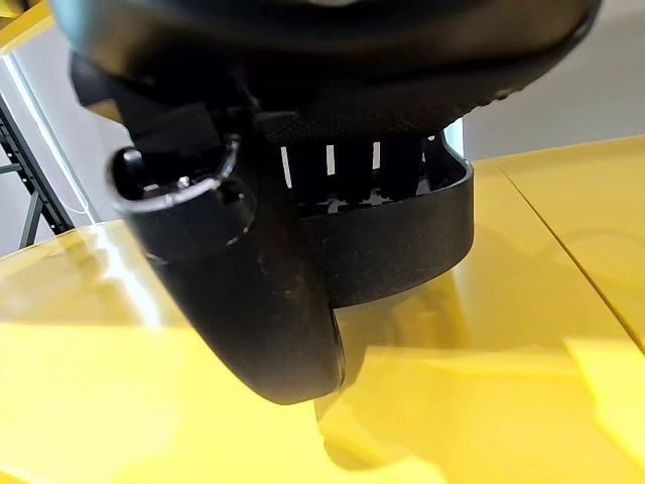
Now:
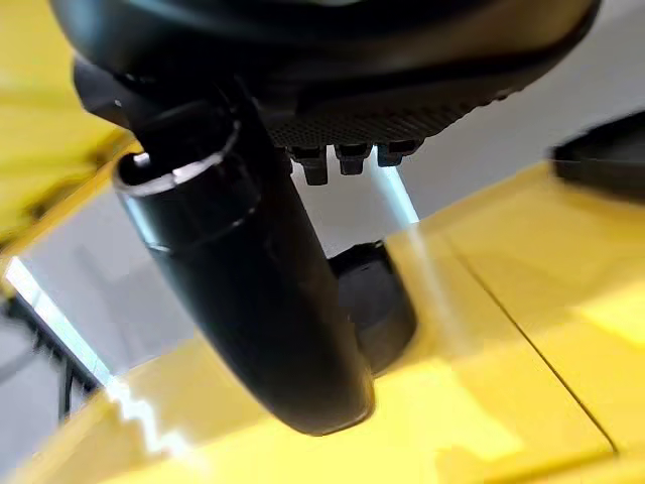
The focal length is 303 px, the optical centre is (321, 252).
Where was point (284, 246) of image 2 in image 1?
on the gripper
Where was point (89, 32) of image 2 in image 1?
on the gripper
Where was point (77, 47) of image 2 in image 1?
on the gripper
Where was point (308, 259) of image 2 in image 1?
on the gripper
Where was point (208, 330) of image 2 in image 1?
on the gripper
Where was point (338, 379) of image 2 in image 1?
on the gripper
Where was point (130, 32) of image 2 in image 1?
on the gripper
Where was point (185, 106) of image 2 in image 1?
on the gripper
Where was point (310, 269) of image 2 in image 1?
on the gripper
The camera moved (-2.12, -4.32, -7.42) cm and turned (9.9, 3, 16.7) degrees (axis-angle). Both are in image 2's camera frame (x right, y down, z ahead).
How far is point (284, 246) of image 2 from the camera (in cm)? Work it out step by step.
Same point in image 1: it moves with the camera, so can't triangulate
Estimated depth ≈ 5.5 cm
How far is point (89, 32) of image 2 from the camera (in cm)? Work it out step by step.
Same point in image 1: it moves with the camera, so can't triangulate
Estimated depth ≈ 4.2 cm
